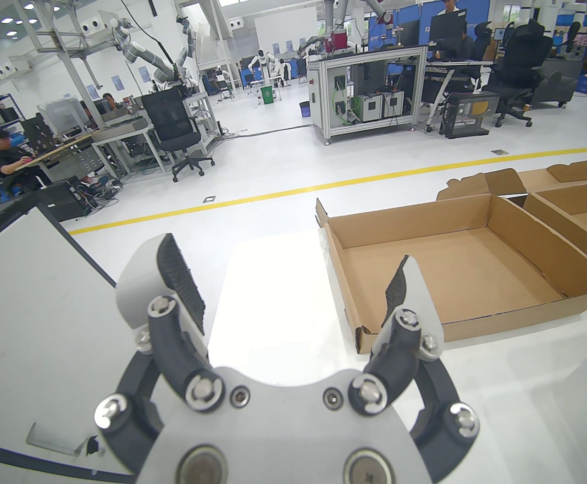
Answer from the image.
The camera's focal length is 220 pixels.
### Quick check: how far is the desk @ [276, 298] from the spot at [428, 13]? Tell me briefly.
3.97 m or so.

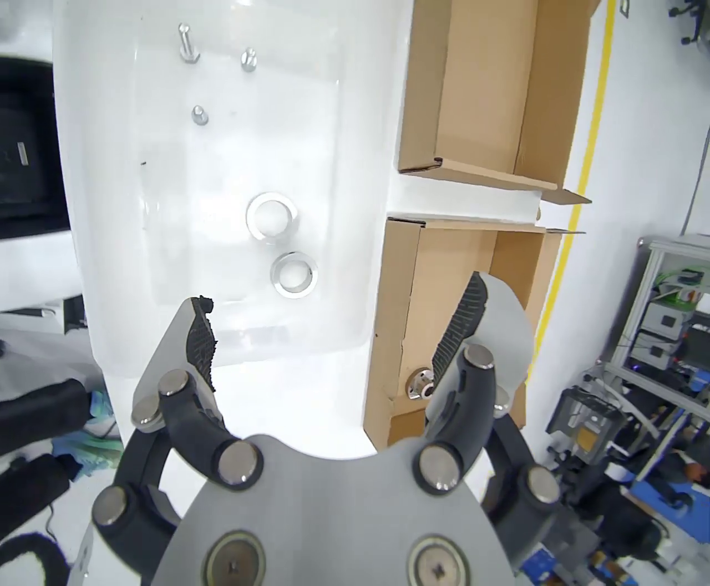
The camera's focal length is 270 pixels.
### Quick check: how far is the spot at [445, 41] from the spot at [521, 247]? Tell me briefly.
0.28 m or so.

